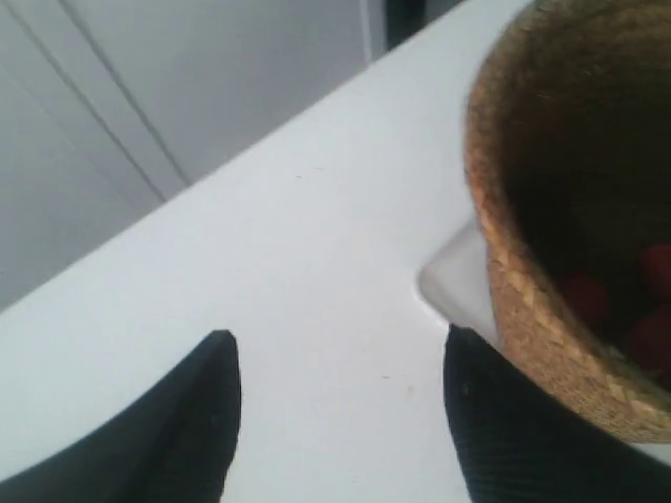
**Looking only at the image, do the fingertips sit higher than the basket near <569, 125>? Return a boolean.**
False.

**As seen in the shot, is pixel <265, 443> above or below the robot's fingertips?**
In the shot, pixel <265, 443> is below the robot's fingertips.

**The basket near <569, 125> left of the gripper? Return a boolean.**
False

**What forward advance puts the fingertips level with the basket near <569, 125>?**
Roughly 274 mm ahead of the tips.

